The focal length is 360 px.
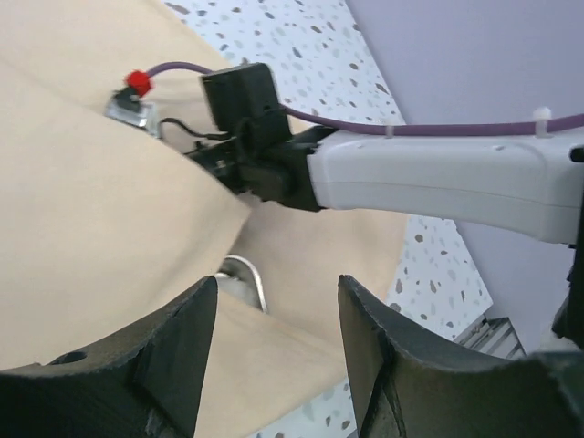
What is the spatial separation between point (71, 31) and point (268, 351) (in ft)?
1.32

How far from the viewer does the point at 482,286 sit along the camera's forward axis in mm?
626

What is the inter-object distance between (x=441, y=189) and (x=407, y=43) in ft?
1.68

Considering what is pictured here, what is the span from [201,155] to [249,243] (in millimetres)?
120

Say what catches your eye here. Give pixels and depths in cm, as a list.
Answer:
- cloth (92, 229): 28.9 cm

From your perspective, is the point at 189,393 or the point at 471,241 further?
the point at 471,241

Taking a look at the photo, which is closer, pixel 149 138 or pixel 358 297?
pixel 358 297

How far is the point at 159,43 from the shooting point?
444 millimetres

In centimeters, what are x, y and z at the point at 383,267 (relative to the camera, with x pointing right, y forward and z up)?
(12.5, 51.9, -6.7)

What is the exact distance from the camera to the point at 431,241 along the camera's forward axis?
1.948 ft

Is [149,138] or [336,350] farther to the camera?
[336,350]

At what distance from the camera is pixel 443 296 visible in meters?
0.56

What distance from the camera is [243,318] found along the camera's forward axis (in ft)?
1.09

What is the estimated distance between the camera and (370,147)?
0.25 m

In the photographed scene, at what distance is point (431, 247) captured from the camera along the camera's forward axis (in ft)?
1.93

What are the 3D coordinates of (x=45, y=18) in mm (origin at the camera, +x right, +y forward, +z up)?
(-271, 377, 218)

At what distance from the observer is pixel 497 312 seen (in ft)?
2.09

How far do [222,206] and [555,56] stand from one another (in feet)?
1.62
